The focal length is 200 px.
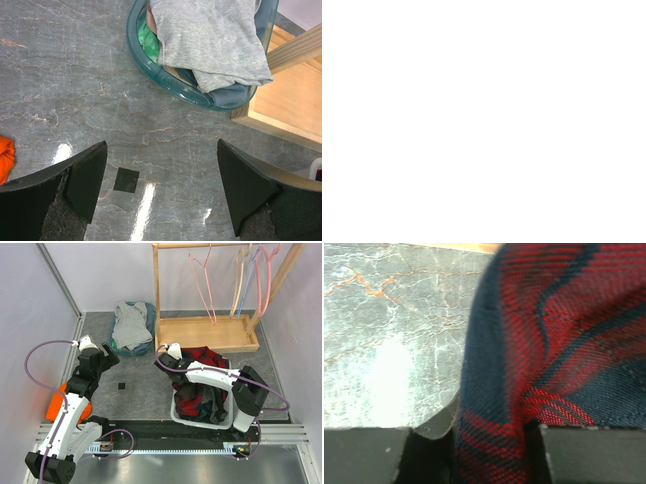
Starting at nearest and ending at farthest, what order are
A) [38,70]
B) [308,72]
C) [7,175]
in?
[7,175] → [38,70] → [308,72]

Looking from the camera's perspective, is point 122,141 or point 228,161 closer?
point 228,161

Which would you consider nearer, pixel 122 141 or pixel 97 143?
pixel 97 143

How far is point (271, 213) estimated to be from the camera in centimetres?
7.2

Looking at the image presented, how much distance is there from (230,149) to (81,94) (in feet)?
0.926

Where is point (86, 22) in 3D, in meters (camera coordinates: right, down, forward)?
(-0.138, -0.177, 0.351)

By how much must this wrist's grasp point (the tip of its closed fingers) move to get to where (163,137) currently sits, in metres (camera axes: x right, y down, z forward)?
(0.001, 0.011, 0.218)

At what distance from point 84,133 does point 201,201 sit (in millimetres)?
246

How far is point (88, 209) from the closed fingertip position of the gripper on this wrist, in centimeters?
6.4

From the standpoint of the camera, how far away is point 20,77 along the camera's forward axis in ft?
0.992

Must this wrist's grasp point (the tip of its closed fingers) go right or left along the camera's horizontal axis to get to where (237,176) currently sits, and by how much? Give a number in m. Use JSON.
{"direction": "right", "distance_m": 0.042}

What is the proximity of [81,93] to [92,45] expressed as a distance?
0.299 ft

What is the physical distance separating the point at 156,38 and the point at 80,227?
12.21 inches

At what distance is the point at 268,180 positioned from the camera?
75 millimetres

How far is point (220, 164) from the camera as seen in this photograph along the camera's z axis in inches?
5.45

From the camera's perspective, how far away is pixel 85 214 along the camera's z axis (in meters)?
0.109

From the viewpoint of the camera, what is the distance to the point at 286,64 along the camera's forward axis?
350mm

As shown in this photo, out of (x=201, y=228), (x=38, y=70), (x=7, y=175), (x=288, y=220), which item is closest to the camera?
(x=288, y=220)

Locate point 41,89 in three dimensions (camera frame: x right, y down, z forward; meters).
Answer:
(-0.193, -0.051, 0.310)

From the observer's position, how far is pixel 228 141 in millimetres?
415

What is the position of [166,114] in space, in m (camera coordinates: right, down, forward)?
(0.005, -0.012, 0.376)

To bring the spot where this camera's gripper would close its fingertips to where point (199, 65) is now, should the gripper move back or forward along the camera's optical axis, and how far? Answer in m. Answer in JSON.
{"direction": "forward", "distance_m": 0.141}

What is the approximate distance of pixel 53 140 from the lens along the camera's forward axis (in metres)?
0.305

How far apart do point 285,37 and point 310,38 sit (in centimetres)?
16.6

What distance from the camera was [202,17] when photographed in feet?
1.042

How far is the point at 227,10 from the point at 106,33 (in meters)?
0.222

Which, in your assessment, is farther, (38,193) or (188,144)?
(188,144)
